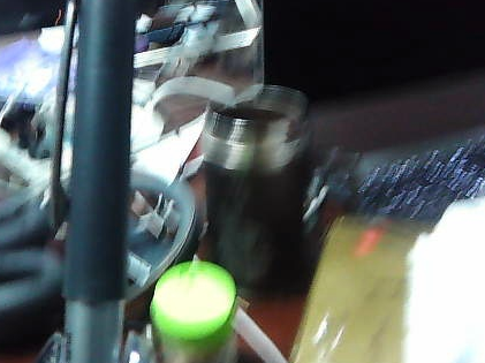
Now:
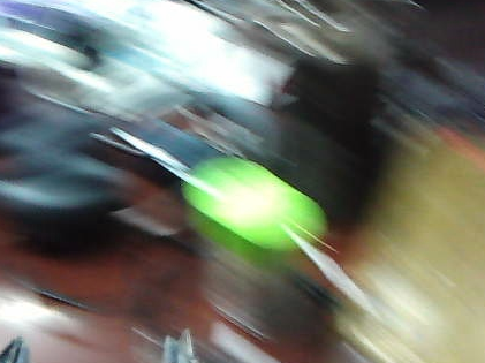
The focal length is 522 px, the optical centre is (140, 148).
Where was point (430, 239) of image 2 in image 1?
[347, 323]
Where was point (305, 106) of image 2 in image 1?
[236, 199]
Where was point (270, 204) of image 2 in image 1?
[215, 297]
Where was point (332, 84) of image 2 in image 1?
[256, 182]
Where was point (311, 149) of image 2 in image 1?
[245, 235]
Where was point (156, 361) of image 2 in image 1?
out of view
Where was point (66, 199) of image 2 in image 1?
[27, 302]
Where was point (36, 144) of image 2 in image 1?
out of view
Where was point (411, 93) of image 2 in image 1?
[322, 185]
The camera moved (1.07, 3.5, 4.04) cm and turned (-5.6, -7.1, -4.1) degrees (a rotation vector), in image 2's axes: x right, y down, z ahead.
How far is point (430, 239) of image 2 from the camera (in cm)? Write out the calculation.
In image 1: (347, 323)
Lens distortion: small
Without the rotation = (347, 323) rotated by (5.6, 7.1, 4.1) degrees = (407, 293)
Disparity in y = 293 − 239 = 54 px
Pixels from centre = 293 − 148 = 145 px
Depth = (focal length × move down − pixels from centre × move ahead) / disparity = (522 × 3.5 − 145 × 4.04) / 54 = (1827 − 585.8) / 54 = 1241.2 / 54 = 23.0 cm
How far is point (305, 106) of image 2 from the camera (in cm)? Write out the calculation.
In image 1: (236, 199)
Lens distortion: small
Without the rotation = (236, 199) rotated by (5.6, 7.1, 4.1) degrees = (302, 158)
Disparity in y = 158 − 106 = 52 px
Pixels from centre = 158 − 148 = 10 px
Depth = (focal length × move down − pixels from centre × move ahead) / disparity = (522 × 3.5 − 10 × 4.04) / 52 = (1827 − 40.4) / 52 = 1786.6 / 52 = 34.4 cm
